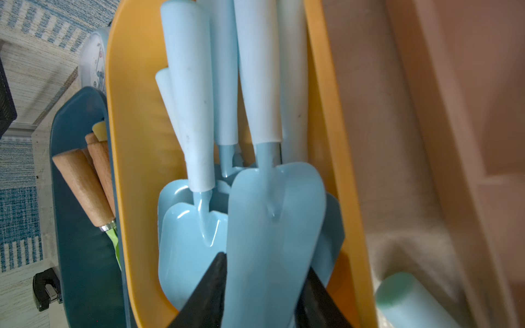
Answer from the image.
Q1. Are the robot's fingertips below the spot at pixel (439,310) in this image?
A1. No

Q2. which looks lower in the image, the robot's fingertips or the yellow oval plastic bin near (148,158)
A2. The robot's fingertips

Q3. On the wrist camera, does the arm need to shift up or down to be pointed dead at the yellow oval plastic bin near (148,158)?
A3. Up

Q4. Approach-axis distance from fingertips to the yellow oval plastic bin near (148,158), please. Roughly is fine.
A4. 8 centimetres

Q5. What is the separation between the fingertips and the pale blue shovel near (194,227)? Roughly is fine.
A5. 7 centimetres

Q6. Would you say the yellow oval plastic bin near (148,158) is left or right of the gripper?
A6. Left

